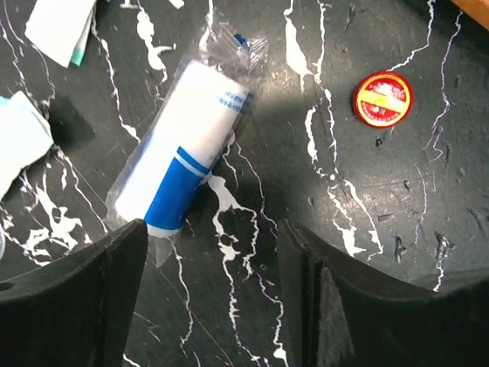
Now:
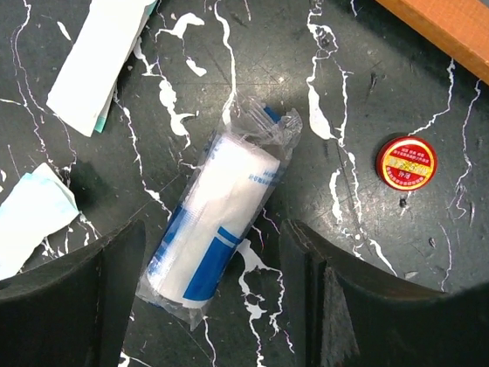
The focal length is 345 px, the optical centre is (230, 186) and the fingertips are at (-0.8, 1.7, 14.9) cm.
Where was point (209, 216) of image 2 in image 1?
[172, 140]
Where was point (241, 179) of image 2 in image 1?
[208, 103]
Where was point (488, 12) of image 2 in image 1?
out of view
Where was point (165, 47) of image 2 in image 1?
out of view
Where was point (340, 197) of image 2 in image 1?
[315, 136]
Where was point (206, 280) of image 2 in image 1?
[171, 207]
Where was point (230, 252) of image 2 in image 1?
[197, 180]
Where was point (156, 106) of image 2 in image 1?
[134, 38]
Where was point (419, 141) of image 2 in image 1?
[396, 75]
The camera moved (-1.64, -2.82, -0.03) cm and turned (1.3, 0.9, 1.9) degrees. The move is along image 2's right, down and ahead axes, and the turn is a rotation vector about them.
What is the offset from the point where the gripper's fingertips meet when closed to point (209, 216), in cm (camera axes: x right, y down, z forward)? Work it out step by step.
Same point in image 1: (172, 140)
Lens distortion: small
With the camera's turn undone = (172, 140) rotated by (-1.3, -0.9, -1.9) degrees = (165, 150)
Disparity in y = 150 - 216 = -66 px
Pixels from centre = 150 - 186 = -36 px
Depth = (focal length × move down - pixels from centre × move ahead) / disparity = (345 × (-2.82) - (-36) × (-0.03)) / (-66) = (-972.9 - 1.08) / (-66) = -973.98 / (-66) = 14.8 cm
Right of the camera = (x - centre x) × depth / focal length = (209 - 230) × 14.8 / 345 = -0.9 cm
Down from the camera = (y - centre y) × depth / focal length = (216 - 186) × 14.8 / 345 = 1.3 cm
Offset = (right, down, depth) - fingertips = (-0.9, 1.3, 14.8) - (-0.8, 1.7, 14.9) = (-0.1, -0.4, -0.1) cm
Between the fingers? yes
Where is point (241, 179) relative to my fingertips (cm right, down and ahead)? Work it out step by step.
Same point in image 1: (208, 103)
Lens distortion: small
With the camera's turn undone = (208, 103) rotated by (-1.3, -0.9, -1.9) degrees = (200, 112)
Disparity in y = 112 - 179 = -67 px
Pixels from centre = 112 - 186 = -74 px
Depth = (focal length × move down - pixels from centre × move ahead) / disparity = (345 × (-2.82) - (-74) × (-0.03)) / (-67) = (-972.9 - 2.22) / (-67) = -975.12 / (-67) = 14.6 cm
Right of the camera = (x - centre x) × depth / focal length = (241 - 230) × 14.6 / 345 = 0.5 cm
Down from the camera = (y - centre y) × depth / focal length = (179 - 186) × 14.6 / 345 = -0.3 cm
Offset = (right, down, depth) - fingertips = (0.5, -0.3, 14.6) - (-0.8, 1.7, 14.9) = (1.3, -2.0, -0.3) cm
Between the fingers? maybe
